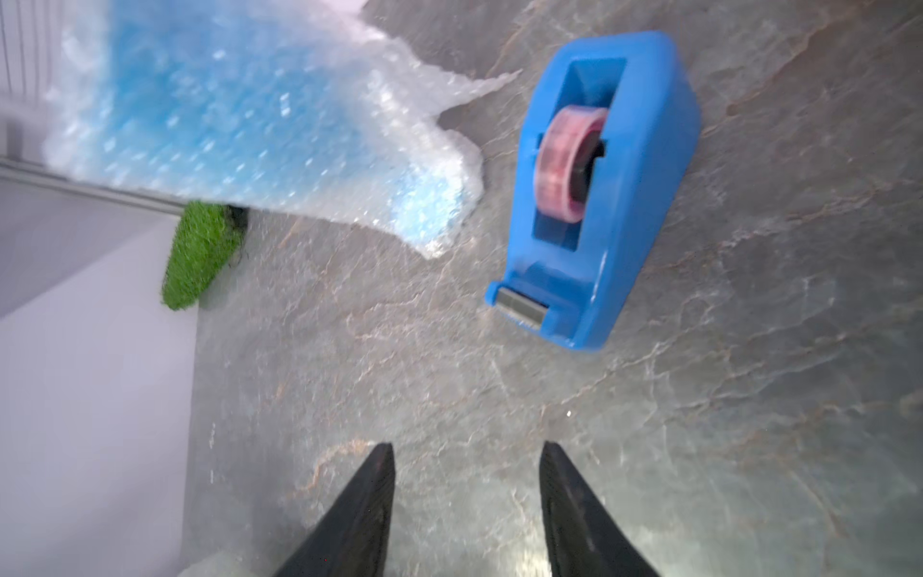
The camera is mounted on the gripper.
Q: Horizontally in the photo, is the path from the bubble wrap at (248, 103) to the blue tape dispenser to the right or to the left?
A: right
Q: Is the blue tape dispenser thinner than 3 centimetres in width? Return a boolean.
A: false
